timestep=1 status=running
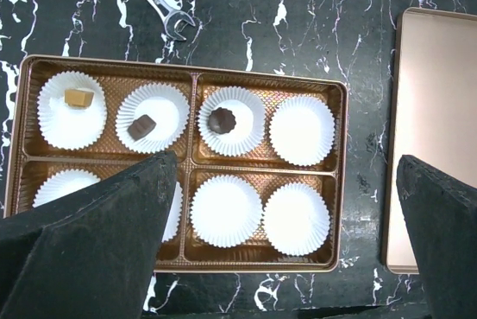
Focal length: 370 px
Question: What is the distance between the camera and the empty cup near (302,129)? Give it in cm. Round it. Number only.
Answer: 41

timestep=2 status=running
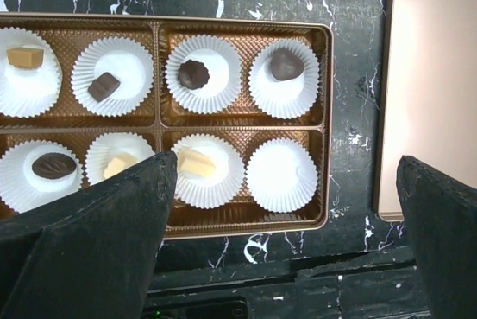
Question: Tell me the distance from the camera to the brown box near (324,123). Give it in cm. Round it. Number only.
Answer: 36

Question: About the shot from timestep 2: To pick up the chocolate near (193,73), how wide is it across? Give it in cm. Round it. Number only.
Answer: 3

